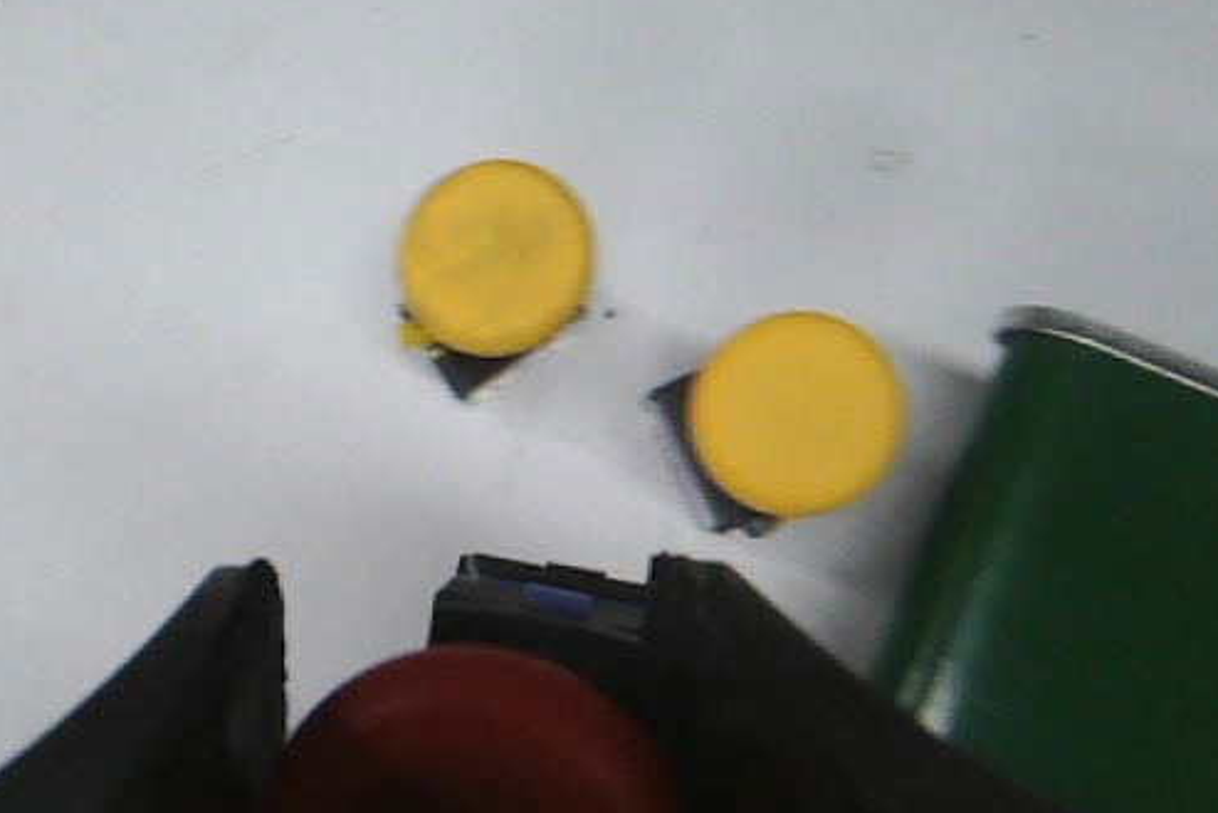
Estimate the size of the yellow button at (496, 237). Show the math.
Actual size ≈ 3.8 cm
Edges: (496, 161), (496, 357)
Size in the image = 357 − 161 = 196 px
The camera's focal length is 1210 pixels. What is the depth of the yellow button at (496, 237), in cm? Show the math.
Distance from the camera = focal length × actual size / size in the image = 1210 × 3.8 / 196 = 23.5 cm
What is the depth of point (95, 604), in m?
0.30
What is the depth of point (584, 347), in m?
0.30
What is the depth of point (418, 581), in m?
0.29
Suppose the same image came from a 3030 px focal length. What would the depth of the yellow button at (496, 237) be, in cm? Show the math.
Distance from the camera = focal length × actual size / size in the image = 3030 × 3.8 / 196 = 58.7 cm
